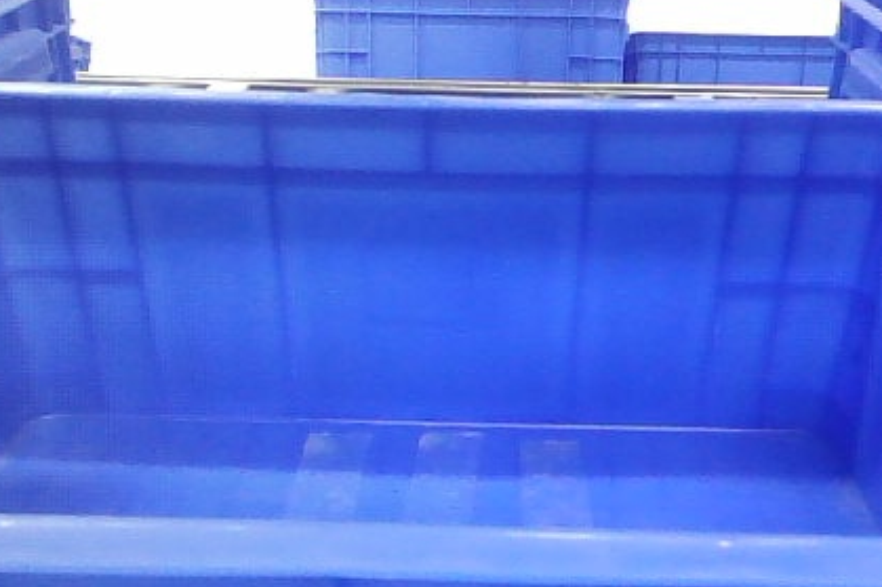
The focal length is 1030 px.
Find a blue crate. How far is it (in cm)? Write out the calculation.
Location: (375, 32)
Edge pixels: (316, 32), (625, 38)
Size in the image = √((625 - 316)² + (38 - 32)²) = 309 px
Actual size ≈ 42.0 cm
Distance = focal length × actual size / size in the image = 1030 × 42.0 / 309 = 140.0 cm
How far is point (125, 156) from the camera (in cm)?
44.9
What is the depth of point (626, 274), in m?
0.473
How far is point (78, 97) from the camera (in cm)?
43.7
